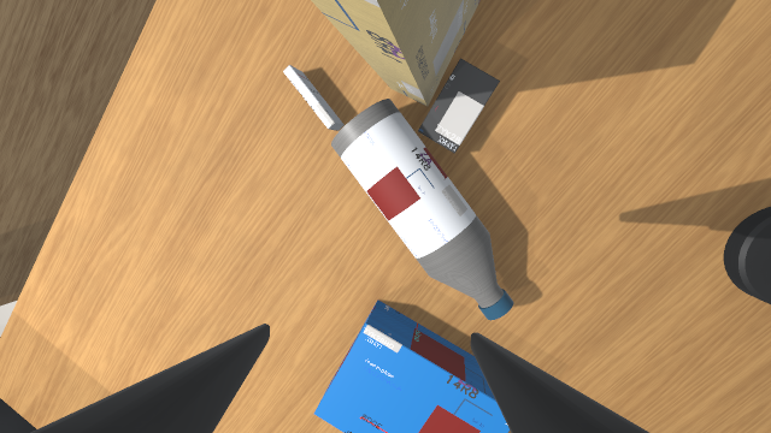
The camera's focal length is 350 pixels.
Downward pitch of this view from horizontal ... 76°
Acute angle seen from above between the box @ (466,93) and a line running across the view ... 59°
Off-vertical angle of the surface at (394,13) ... 0°
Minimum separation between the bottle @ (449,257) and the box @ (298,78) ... 2 centimetres
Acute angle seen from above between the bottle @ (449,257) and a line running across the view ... 52°
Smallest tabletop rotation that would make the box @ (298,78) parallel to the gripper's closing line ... 48°
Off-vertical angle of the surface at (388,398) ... 90°
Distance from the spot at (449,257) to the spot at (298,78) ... 22 centimetres
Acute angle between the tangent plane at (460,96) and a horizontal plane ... 0°
